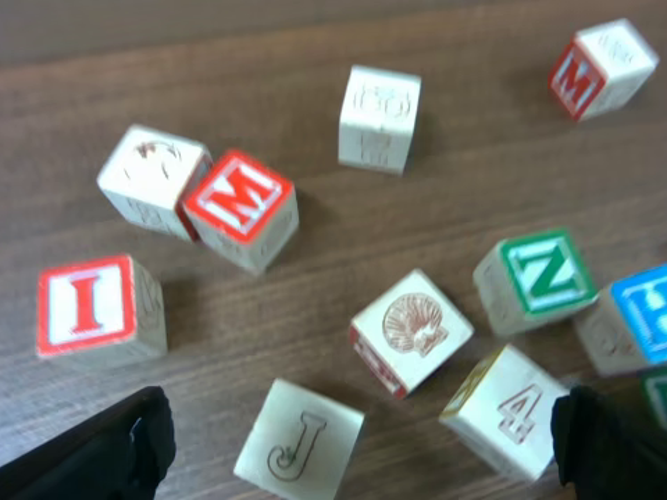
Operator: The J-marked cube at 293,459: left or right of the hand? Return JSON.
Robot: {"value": "left"}
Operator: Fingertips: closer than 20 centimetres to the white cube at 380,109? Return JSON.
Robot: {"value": true}
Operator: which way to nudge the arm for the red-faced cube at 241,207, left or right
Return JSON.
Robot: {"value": "left"}
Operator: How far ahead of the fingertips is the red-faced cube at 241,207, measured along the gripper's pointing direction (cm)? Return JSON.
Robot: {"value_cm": 8.1}
